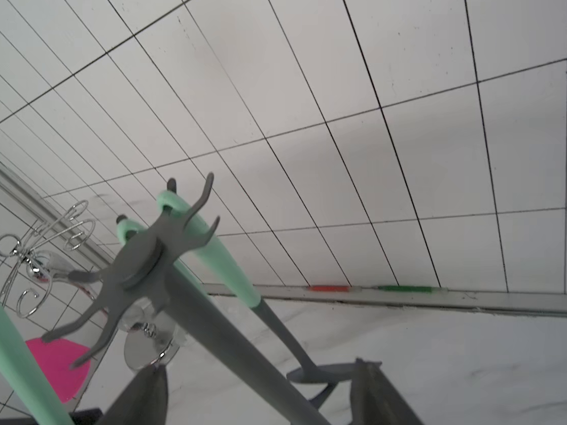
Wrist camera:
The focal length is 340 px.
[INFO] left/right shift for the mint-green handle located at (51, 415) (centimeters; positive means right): -12
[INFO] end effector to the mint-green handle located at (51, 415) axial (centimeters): 6
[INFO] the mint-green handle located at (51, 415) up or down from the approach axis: down
